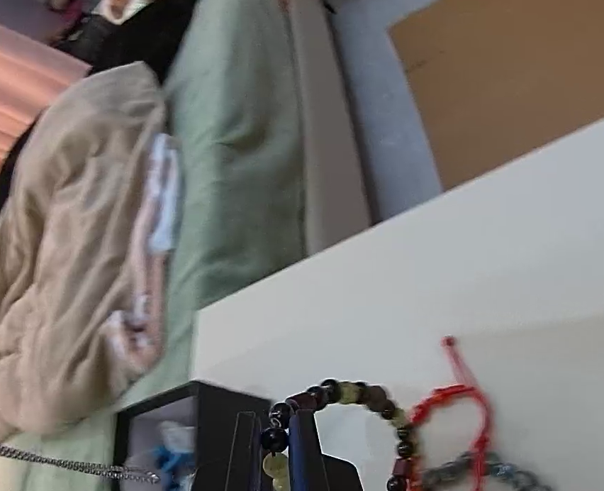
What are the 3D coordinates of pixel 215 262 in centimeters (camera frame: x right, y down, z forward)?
(-8.6, 1.7, 42.8)

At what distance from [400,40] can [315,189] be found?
2.317ft

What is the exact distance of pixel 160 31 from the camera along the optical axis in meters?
0.927

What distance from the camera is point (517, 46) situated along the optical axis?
2.611 feet

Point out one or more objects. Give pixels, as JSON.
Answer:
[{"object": "black jewelry box", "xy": [193, 401]}, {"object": "beaded bracelet", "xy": [370, 401]}, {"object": "red cord bracelet", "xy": [455, 437]}]

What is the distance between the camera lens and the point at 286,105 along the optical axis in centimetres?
70.8

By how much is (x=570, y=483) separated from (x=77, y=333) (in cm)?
45.8

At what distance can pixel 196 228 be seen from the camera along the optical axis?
0.458 meters

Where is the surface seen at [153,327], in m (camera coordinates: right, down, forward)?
(-0.144, 0.078, 0.402)

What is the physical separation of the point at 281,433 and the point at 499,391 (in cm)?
10.7

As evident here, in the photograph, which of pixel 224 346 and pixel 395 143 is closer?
pixel 224 346

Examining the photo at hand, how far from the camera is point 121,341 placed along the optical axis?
0.384 m

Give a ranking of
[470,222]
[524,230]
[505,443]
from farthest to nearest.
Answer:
[470,222], [524,230], [505,443]

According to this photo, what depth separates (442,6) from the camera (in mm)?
1018

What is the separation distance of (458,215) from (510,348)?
78 millimetres

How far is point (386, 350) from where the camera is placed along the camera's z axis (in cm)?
21.9

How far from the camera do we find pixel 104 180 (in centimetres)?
56.5

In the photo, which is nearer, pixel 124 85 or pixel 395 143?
pixel 124 85
